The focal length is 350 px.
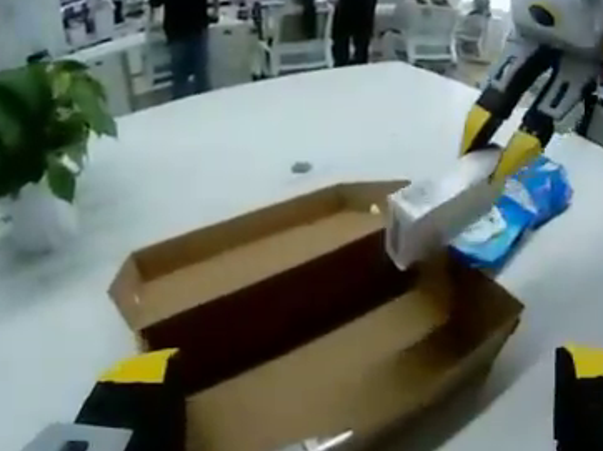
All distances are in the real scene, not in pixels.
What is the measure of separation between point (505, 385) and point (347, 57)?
3.159 meters

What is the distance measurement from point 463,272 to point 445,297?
5.0 cm

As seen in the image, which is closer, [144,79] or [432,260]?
[432,260]

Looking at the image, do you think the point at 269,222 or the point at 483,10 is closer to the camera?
the point at 269,222

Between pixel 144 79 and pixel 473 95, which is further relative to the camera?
pixel 144 79

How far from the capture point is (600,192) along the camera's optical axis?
492 mm

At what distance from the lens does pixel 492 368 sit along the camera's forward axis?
0.963 feet

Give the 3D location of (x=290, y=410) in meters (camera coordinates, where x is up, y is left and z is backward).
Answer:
(-0.167, 0.017, -0.290)

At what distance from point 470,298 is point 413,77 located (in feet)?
3.155

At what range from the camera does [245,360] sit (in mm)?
332

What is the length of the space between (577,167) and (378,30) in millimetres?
3263

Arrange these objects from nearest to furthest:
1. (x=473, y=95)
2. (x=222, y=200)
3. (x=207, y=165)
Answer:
1. (x=222, y=200)
2. (x=207, y=165)
3. (x=473, y=95)

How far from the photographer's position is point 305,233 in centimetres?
46.0

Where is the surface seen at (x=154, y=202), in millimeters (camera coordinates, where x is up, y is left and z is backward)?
(35, 257, -572)

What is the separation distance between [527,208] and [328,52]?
2492 millimetres

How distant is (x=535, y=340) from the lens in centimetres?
30.5

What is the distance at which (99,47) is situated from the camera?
9.026 feet

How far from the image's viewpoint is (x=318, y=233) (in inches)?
17.91

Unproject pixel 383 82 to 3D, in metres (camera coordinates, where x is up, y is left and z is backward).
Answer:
(0.446, -0.246, -1.010)

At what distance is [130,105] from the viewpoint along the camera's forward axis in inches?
107.74

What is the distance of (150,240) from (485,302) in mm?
447

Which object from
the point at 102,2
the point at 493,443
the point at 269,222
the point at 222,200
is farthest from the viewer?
the point at 102,2

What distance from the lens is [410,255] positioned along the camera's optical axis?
0.799 ft
